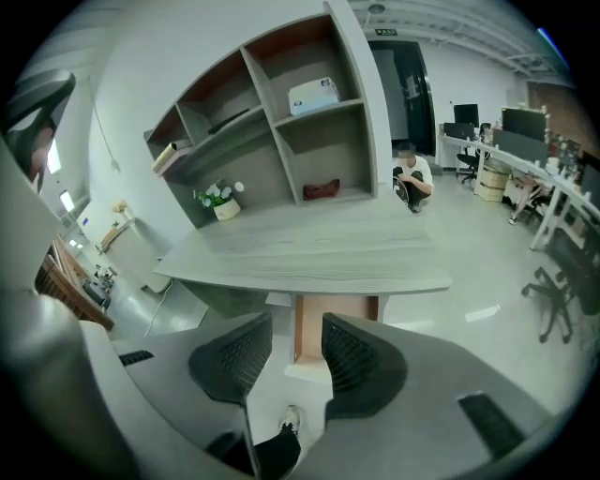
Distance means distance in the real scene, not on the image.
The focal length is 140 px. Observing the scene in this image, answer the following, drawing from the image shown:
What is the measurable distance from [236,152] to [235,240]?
374 millimetres

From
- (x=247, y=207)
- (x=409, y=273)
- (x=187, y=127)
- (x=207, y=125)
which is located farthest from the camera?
(x=247, y=207)

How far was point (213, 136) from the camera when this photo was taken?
357mm

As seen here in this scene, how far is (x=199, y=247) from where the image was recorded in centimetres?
48.9

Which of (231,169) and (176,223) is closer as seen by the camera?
(231,169)

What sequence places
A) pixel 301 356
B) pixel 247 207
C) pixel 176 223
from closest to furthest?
pixel 301 356 < pixel 247 207 < pixel 176 223

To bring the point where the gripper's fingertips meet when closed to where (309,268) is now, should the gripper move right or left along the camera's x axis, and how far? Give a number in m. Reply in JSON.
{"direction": "right", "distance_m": 0.027}

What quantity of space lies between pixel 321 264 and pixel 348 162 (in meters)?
0.398

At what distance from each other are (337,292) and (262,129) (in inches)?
22.09

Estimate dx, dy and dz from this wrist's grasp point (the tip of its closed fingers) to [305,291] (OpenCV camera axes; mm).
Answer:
(17, 23, 103)

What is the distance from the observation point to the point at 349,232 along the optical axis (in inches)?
11.61

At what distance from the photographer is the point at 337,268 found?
227 mm

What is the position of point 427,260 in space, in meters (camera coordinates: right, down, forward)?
(0.208, 0.030, 0.180)

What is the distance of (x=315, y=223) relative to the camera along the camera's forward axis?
362 millimetres

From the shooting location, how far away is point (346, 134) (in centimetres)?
38.6

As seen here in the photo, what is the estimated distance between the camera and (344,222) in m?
0.327

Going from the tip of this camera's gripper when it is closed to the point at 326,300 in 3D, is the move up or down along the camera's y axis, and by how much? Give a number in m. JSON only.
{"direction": "down", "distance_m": 0.091}

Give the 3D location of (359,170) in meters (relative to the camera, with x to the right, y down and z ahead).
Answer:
(0.216, -0.254, 0.448)

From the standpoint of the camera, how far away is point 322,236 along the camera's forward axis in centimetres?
31.0

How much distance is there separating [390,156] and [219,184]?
0.709 meters

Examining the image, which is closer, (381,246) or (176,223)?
(381,246)

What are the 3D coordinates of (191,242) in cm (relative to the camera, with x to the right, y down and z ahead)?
(-49.1, 0.3, 56.1)

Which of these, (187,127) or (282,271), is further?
(187,127)

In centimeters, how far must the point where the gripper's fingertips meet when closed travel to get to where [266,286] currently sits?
14.4

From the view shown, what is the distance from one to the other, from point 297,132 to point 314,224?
335 millimetres

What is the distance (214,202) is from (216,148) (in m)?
0.235

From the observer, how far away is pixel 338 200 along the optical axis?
431mm
